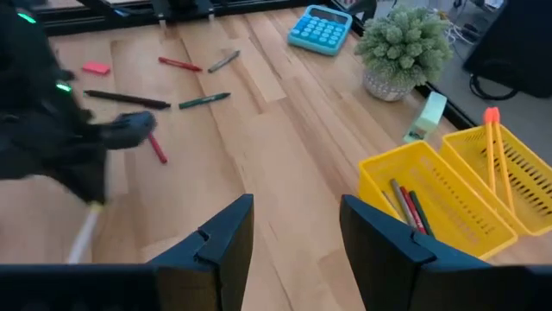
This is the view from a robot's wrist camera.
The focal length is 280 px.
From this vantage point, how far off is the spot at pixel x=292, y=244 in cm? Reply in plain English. The camera is 33.1 centimeters from the spot at pixel x=292, y=244.
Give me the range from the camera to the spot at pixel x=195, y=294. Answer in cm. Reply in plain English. It's about 4.6 centimeters away.
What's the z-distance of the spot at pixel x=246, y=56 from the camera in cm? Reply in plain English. I'd say 55.9 centimeters.
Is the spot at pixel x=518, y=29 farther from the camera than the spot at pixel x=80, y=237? Yes
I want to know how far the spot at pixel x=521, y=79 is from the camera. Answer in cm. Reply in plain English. 194.1 centimeters, roughly.
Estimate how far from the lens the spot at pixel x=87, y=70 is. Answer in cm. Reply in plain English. 49.0 centimeters.
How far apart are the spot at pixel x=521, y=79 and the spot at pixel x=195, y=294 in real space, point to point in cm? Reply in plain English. It's about 263.3 centimeters.
